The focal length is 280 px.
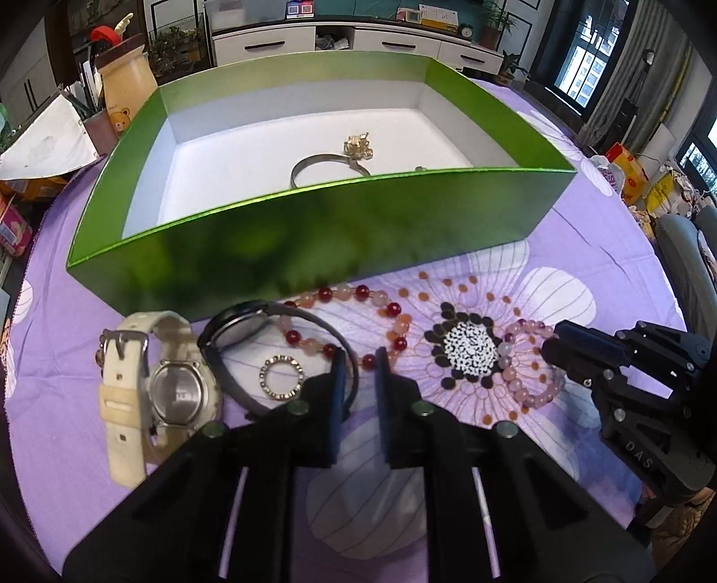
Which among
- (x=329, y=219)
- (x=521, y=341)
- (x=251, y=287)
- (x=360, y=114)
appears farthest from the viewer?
(x=360, y=114)

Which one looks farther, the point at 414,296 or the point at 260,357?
the point at 414,296

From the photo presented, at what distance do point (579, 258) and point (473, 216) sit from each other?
151 mm

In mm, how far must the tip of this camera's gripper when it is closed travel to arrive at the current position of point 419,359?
33

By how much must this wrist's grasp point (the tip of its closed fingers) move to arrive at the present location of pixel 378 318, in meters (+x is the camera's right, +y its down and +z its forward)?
(0.011, -0.017, 0.016)

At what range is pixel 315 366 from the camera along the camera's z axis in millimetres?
130

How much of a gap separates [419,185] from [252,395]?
12.1 centimetres

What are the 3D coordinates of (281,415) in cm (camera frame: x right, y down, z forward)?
(-2.4, 4.0, 7.6)

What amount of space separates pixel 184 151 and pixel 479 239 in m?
0.268

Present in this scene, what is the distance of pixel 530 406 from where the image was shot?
127 mm

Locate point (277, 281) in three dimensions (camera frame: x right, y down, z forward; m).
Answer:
(-0.038, -0.002, 0.127)

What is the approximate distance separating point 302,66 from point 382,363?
0.838 feet

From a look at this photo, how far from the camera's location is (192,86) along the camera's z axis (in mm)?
165

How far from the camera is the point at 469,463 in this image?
0.054 metres

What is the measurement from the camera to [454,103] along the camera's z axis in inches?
8.34

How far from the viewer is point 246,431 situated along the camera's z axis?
2.82 inches

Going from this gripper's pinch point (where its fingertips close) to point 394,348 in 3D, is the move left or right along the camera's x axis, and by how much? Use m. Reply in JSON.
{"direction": "right", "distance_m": 0.019}

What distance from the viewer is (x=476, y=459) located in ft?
0.214

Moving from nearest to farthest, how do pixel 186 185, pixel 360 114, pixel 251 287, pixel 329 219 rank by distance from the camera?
pixel 329 219 < pixel 251 287 < pixel 186 185 < pixel 360 114

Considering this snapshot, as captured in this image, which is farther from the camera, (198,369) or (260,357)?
(260,357)

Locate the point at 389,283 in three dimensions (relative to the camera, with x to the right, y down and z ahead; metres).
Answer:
(0.018, -0.001, 0.157)

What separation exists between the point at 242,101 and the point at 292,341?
22.7 cm

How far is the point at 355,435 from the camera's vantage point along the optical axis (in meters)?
0.115

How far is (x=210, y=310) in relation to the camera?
0.128 metres

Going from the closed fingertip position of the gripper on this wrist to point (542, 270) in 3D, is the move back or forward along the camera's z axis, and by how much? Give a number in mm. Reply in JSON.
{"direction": "forward", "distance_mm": 45}

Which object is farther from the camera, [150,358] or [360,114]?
[360,114]

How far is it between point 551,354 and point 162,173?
1.043 ft
